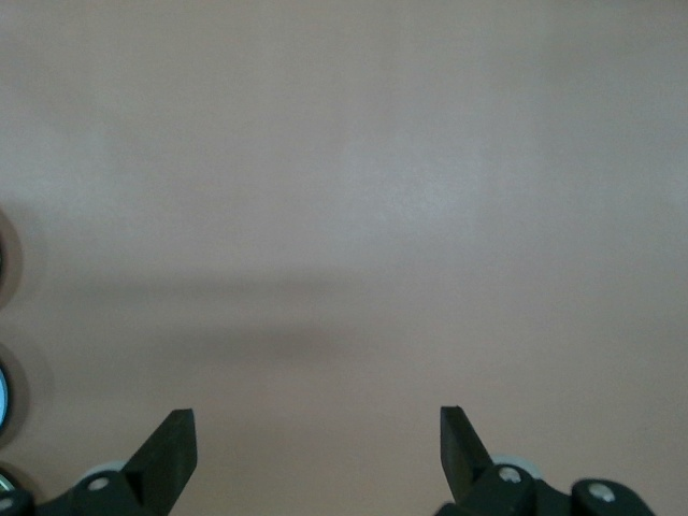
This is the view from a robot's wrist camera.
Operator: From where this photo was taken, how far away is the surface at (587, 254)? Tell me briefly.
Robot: Close to 596 millimetres.
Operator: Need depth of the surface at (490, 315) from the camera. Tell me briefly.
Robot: 604 millimetres from the camera.
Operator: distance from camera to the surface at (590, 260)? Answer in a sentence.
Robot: It's 597 millimetres away.
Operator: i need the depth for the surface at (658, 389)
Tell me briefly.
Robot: 619 millimetres, roughly.
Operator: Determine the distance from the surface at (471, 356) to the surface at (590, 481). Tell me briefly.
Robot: approx 525 millimetres
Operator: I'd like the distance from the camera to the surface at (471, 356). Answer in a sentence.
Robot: It's about 610 millimetres away.
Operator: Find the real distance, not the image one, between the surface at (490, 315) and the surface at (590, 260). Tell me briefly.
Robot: 164 millimetres or so.
